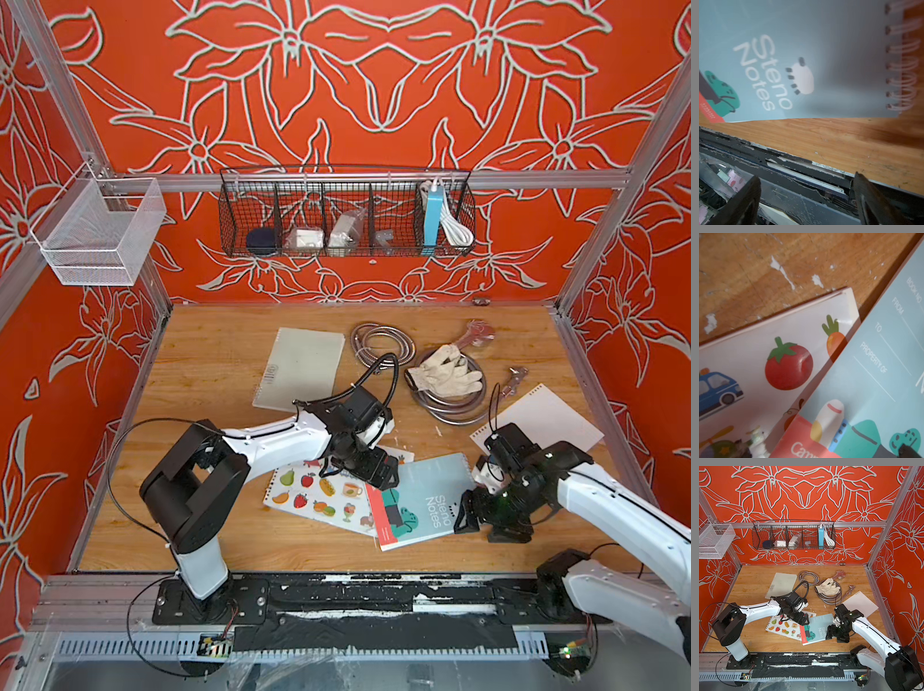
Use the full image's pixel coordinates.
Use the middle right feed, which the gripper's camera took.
Figure out the distance from the fingertips to the Steno notebook located at (x=897, y=366). Use mm. A rough figure will do. Reply in plain English. -> 96 millimeters from the fingertips.
